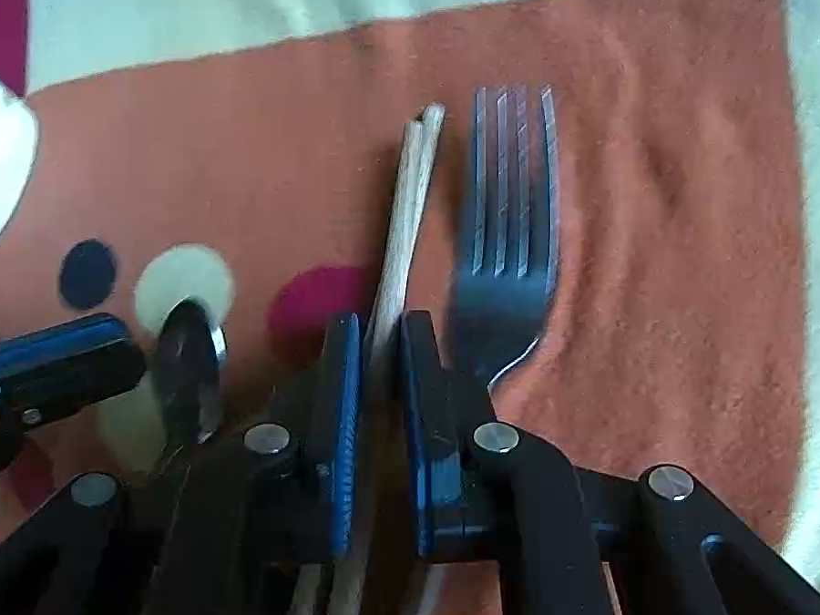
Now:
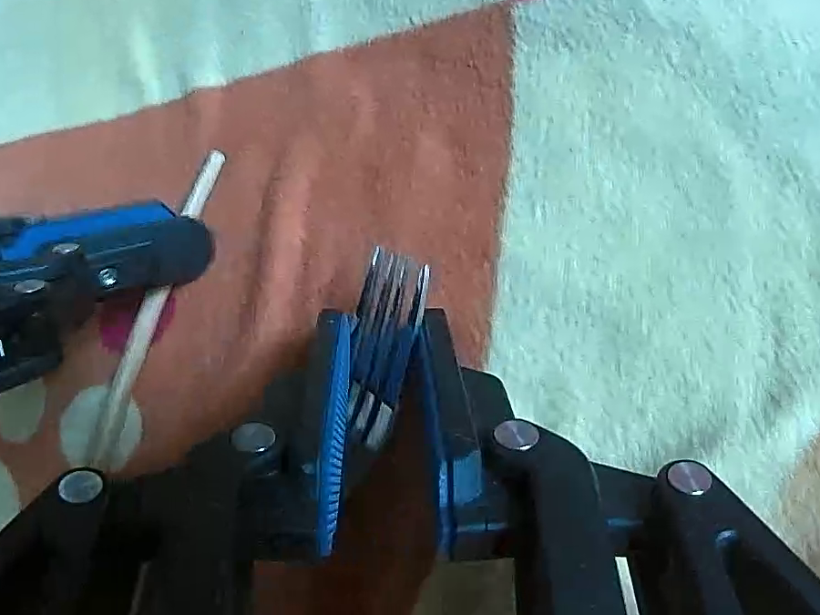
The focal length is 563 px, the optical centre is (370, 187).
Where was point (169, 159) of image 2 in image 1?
[334, 107]
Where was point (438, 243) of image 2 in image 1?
[744, 238]
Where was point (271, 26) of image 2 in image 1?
out of view
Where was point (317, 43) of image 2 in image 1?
out of view
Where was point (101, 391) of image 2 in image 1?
hidden
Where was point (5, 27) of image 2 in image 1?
out of view
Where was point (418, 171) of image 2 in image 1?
[709, 150]
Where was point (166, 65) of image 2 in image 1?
out of view
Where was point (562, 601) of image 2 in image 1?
on the gripper
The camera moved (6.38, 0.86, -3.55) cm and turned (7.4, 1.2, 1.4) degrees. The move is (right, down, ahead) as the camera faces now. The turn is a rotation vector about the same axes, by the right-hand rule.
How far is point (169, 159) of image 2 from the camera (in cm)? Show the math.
Same point in image 1: (334, 107)
Lens distortion: too large to triangulate
Estimated depth ≈ 20.3 cm
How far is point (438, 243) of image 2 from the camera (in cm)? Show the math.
Same point in image 1: (744, 238)
Lens distortion: too large to triangulate
Estimated depth ≈ 13.9 cm
